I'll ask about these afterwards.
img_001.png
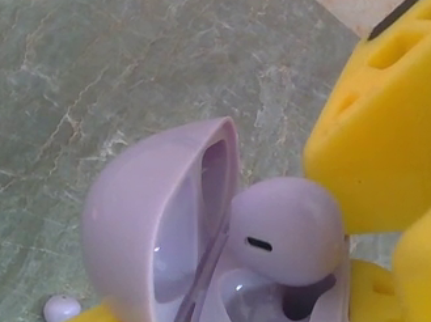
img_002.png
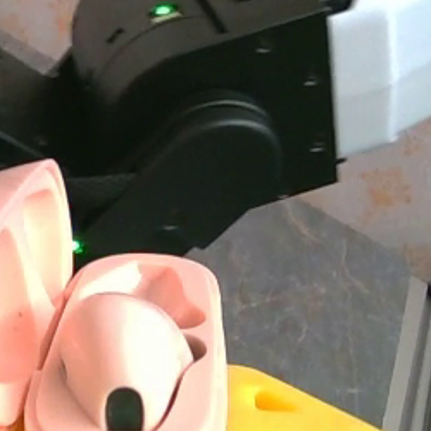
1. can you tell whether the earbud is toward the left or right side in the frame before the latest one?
Right
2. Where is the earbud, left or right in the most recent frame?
Left
